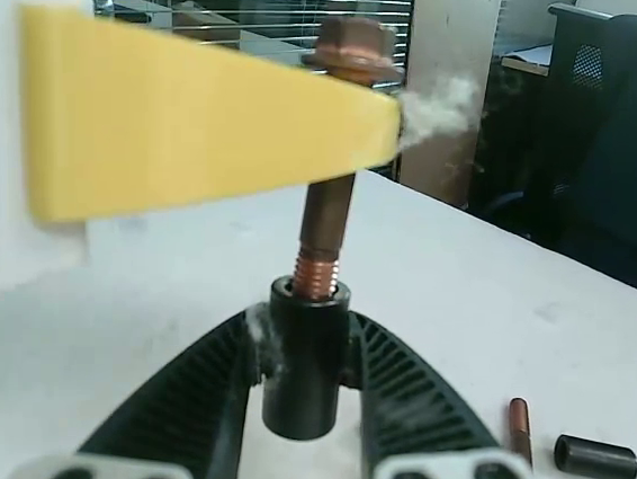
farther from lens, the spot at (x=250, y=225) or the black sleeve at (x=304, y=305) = spot at (x=250, y=225)
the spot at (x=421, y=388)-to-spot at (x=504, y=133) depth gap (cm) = 192.3
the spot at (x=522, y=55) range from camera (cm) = 199.1
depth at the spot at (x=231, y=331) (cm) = 12.0
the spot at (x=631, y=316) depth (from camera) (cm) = 41.6
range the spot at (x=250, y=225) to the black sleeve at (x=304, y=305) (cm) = 35.9
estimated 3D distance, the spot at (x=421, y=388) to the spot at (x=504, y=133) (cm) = 210.2
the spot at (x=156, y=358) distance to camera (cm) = 30.3
